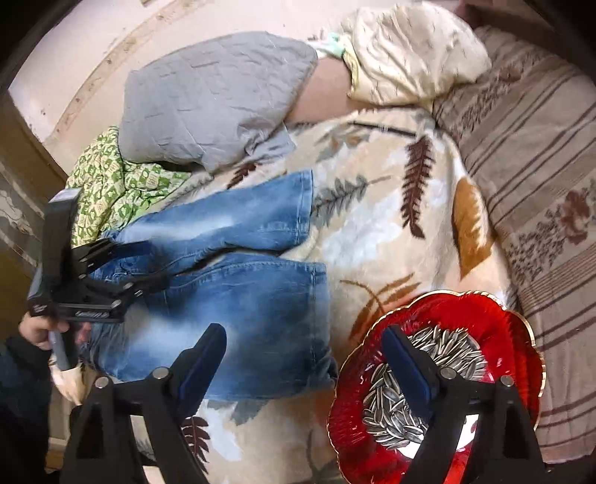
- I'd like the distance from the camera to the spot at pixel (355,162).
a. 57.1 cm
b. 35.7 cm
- b. 35.7 cm
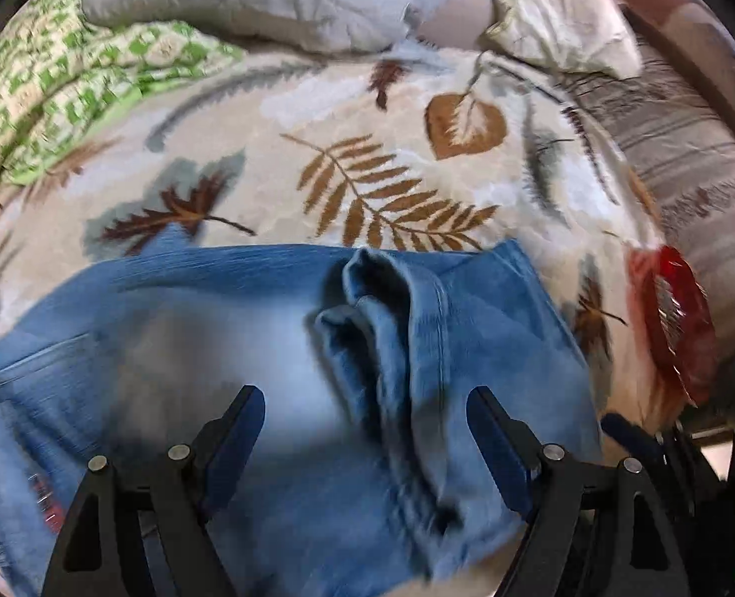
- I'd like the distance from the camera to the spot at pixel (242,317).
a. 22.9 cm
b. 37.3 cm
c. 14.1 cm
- c. 14.1 cm
